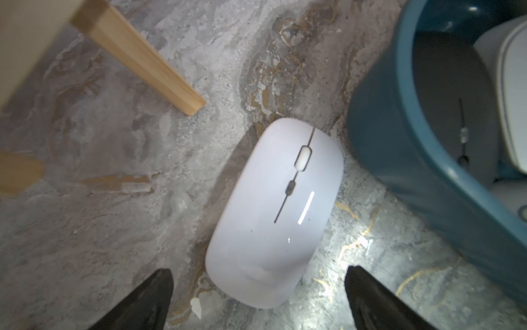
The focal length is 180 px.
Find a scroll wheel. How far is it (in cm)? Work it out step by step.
Pixel: (300, 163)
Edge pixels: (298, 171), (307, 146)
Apparent size = √((307 − 298)² + (171 − 146)²) = 27 px
Real size ≈ 1.4 cm
Distance from the camera = focal length × real size ÷ apparent size = 180 × 1.4 ÷ 27 = 9.3 cm
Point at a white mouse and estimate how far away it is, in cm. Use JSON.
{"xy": [266, 238], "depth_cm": 10.0}
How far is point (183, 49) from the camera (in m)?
0.13
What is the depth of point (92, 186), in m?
0.12
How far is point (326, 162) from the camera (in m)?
0.10
